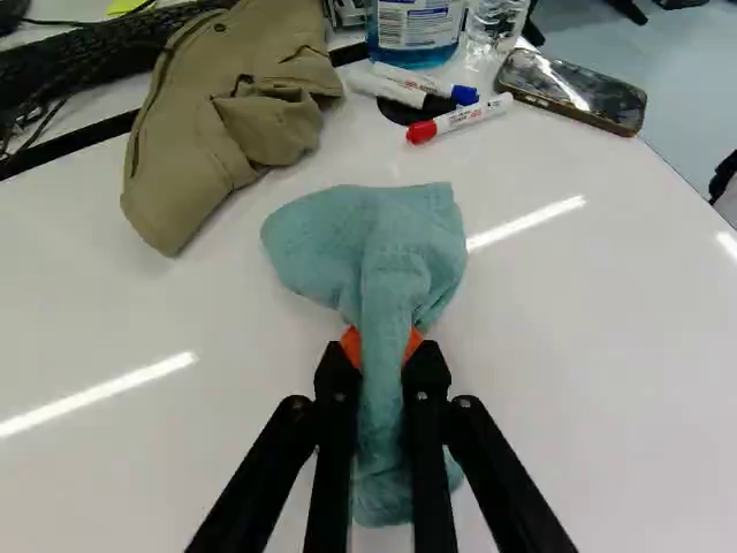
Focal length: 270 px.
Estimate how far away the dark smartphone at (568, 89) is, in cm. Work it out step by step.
True size ≈ 16.2 cm
Opposite edges: (502, 66), (644, 116)
Size in the image = √((644 − 502)² + (116 − 66)²) = 151 px
Depth = focal length × true size / size in the image = 270 × 16.2 / 151 = 29.0 cm
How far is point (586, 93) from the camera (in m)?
0.30
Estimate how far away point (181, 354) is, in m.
0.20
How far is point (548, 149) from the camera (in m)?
0.28
